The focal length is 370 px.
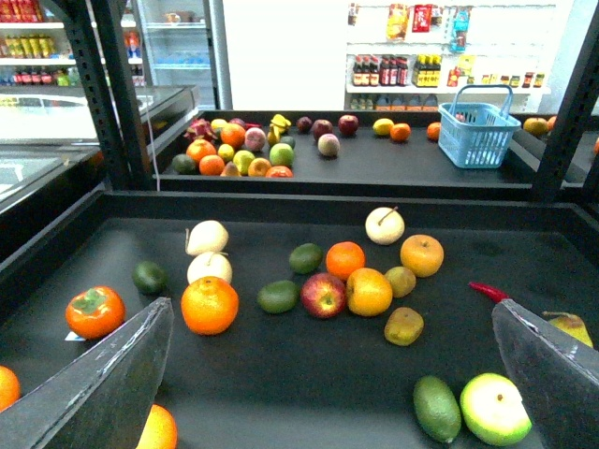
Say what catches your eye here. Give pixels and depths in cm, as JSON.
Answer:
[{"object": "apple", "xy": [323, 296], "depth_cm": 66.1}]

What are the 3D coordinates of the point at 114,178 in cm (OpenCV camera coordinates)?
(-50.1, -13.8, 100.4)

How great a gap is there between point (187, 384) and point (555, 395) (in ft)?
1.894

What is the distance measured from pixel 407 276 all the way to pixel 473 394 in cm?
25.8

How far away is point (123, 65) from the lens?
884mm

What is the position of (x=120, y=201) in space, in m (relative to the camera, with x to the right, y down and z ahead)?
(-0.488, -0.075, 1.009)

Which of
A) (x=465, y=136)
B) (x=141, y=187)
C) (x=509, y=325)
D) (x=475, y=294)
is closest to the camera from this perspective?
(x=509, y=325)

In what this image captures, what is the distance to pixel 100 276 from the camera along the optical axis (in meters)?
0.798

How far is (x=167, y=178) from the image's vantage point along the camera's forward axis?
1106mm

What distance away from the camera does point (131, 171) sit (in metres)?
1.019

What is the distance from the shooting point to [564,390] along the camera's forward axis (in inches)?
3.02

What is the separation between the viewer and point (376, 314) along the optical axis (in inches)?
26.72

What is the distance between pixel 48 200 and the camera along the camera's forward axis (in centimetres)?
91.1

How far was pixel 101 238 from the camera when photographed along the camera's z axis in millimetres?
933

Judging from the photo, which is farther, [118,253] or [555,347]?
[118,253]

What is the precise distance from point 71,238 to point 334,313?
2.125 feet

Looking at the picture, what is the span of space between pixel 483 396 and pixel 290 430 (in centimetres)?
26.3

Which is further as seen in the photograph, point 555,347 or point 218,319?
point 218,319
